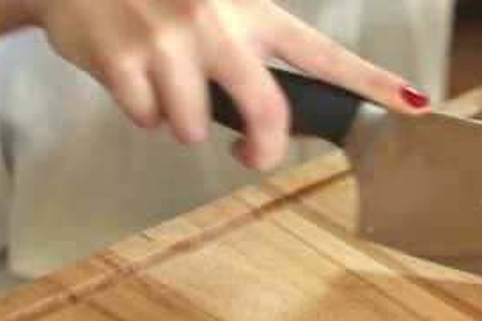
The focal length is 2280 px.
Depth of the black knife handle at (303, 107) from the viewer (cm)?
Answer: The black knife handle at (303, 107) sits about 119.0 cm away.
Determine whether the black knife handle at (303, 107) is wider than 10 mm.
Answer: Yes
